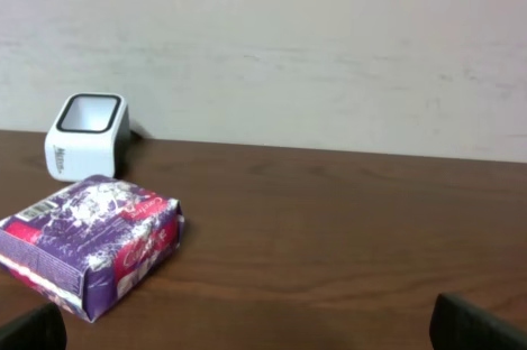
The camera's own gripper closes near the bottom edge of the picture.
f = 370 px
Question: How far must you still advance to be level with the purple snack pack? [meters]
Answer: 0.169 meters

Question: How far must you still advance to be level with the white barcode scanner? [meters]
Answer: 0.373 meters

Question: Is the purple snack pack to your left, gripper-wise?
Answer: yes

